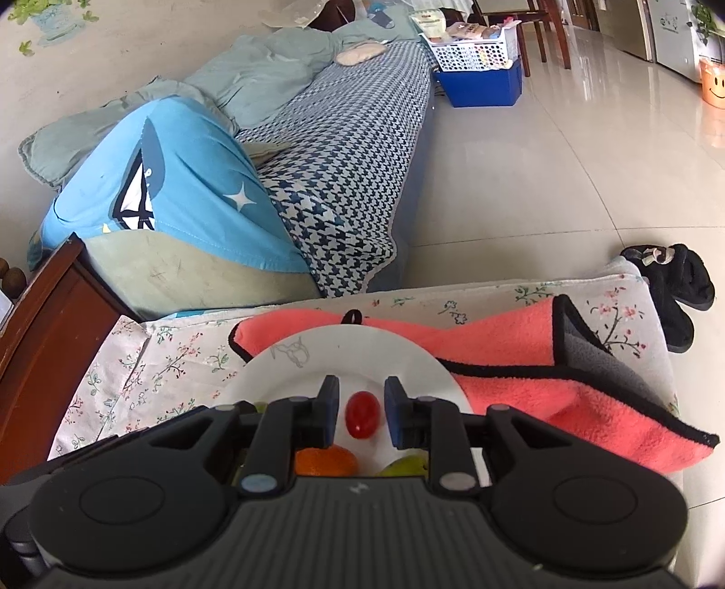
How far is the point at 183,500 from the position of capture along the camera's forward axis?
4.7cm

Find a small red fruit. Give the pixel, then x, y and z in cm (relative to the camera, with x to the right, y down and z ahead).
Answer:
(363,415), at (0.4, 6.2, 18.4)

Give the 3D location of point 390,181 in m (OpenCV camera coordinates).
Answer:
(0.066, -0.245, 0.634)

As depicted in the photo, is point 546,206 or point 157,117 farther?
point 546,206

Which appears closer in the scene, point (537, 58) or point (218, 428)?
point (218, 428)

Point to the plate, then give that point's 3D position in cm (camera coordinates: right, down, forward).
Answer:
[340,358], at (-1.0, 3.4, 21.3)

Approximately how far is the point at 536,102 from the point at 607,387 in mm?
1577

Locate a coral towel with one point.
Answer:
[521, 358]

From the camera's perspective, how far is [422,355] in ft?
0.599

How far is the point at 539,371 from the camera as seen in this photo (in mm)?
135

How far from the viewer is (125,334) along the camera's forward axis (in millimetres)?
382

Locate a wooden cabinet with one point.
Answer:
[40, 326]

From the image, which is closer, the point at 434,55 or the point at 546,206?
the point at 546,206

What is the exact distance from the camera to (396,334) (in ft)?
0.648

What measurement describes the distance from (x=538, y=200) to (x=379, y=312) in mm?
722

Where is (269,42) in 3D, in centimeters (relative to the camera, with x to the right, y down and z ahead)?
(-36.6, -109.8, 106.2)

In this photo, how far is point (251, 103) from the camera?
2.807ft

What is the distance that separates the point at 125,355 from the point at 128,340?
0.022 m

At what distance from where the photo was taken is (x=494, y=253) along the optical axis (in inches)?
27.46

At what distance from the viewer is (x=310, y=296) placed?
36.9 centimetres

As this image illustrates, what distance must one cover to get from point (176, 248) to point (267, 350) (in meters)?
0.168
